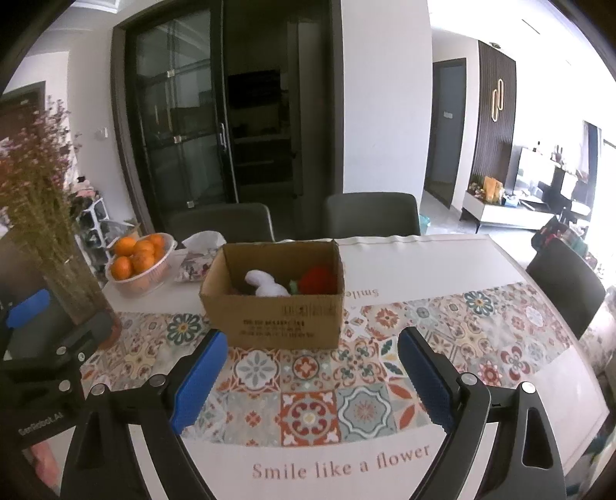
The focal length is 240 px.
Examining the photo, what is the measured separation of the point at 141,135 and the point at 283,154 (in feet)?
7.027

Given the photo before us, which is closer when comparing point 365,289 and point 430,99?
point 365,289

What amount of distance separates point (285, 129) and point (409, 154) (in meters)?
2.185

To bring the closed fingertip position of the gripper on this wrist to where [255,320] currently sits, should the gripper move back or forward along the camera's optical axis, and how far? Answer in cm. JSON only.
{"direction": "forward", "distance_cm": 25.1}

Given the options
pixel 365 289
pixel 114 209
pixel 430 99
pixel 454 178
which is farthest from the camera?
pixel 454 178

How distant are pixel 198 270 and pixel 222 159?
1.125 meters

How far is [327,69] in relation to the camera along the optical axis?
1159mm

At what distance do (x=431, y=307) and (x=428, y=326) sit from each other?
60 millimetres

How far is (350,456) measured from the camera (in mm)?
269

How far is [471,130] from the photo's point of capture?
76.95 inches

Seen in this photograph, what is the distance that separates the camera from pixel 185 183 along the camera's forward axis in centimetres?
149.0

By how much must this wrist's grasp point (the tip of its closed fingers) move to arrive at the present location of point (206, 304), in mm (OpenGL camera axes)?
(-175, -29, -232)

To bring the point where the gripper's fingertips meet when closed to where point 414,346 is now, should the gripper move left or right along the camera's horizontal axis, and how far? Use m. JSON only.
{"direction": "right", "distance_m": 0.045}

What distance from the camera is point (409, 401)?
33.6 cm

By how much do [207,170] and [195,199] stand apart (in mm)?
252

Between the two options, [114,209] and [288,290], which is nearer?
[288,290]

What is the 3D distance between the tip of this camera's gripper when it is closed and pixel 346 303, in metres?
0.418

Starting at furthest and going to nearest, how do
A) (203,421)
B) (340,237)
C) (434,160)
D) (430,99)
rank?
(434,160) → (430,99) → (340,237) → (203,421)

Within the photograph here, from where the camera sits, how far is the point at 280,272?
49.8 centimetres

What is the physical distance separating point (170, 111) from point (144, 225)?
2.930 ft

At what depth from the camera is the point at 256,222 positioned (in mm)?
739

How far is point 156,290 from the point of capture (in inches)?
22.60

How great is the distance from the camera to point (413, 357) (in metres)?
0.094

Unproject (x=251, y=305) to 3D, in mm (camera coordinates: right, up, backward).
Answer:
(-94, -64, -358)

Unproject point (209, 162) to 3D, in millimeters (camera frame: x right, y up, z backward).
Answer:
(-703, 709, -1419)

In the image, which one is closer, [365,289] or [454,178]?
[365,289]

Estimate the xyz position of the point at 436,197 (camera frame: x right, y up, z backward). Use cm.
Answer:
(185.0, 99.8, -309.0)
